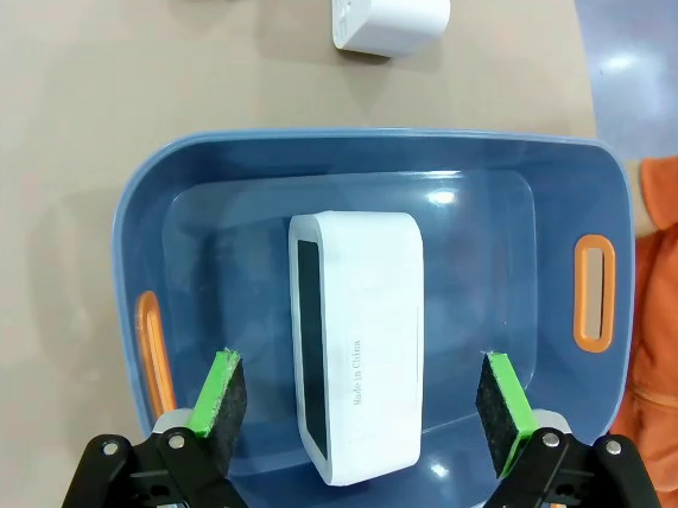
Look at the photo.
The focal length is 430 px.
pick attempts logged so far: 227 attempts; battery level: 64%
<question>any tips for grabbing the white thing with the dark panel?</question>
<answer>grip it gently by its sides and avoid pressing hard on the dark panel.</answer>
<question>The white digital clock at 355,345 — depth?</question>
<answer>0.182 metres</answer>
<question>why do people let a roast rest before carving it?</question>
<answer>resting helps the meat hold onto its juices when it's cut.</answer>
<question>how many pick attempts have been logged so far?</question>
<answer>227 attempts</answer>
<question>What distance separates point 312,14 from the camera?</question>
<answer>0.251 metres</answer>
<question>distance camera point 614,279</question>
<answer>0.245 metres</answer>
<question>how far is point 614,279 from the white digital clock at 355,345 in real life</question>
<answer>0.187 metres</answer>
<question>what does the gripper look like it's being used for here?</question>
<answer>it seems to be picking up or placing a white device in a bin.</answer>
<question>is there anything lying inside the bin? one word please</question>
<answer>yes</answer>
